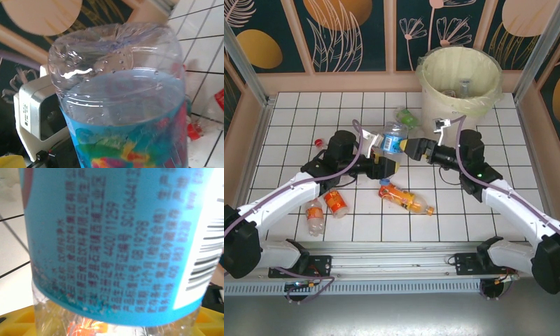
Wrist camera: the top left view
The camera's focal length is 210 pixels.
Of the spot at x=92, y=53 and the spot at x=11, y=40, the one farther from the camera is the spot at x=11, y=40.
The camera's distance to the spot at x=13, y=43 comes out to 26.7 inches.
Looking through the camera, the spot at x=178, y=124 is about 4.3 inches away.
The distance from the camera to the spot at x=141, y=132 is 3.9 inches.
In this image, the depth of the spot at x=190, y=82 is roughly 19.5 inches.
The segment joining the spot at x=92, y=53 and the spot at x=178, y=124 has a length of 2.3 inches.
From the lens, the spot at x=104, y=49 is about 4.2 inches away.
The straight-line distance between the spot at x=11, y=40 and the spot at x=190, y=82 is 21.6 inches.
